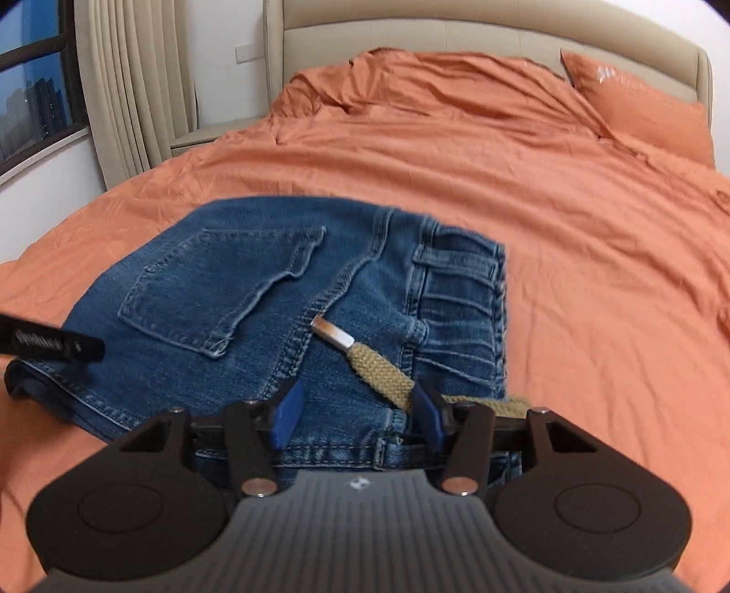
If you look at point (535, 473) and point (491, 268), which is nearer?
point (535, 473)

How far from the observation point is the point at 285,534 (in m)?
0.044

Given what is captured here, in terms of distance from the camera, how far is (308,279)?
0.639ft

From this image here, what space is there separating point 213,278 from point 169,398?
9.7 cm

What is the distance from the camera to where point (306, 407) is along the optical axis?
132 millimetres

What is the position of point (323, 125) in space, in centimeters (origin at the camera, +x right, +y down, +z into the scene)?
(-7.7, -37.9, 64.7)

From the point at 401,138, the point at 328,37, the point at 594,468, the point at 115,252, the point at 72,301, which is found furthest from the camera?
the point at 328,37

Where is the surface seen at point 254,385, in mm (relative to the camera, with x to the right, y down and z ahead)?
(-45, 34, 138)

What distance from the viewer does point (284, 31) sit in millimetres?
1023

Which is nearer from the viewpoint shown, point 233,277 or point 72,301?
point 233,277

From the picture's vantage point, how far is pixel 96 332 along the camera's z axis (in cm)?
18.3

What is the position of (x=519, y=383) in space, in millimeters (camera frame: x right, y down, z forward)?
(94, 46, 184)

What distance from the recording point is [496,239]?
301mm

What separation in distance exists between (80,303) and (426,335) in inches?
10.38

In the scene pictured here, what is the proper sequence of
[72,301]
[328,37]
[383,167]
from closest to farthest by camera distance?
[72,301] → [383,167] → [328,37]

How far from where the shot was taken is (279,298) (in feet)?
0.589

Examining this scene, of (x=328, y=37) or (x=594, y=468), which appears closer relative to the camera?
(x=594, y=468)

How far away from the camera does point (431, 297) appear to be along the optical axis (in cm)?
18.3

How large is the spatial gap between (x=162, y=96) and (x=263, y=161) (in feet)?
3.682

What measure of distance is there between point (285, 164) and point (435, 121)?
40.0cm

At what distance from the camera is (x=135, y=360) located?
0.157 metres

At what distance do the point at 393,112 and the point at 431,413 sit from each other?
786 mm

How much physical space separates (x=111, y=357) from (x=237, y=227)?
0.151 m
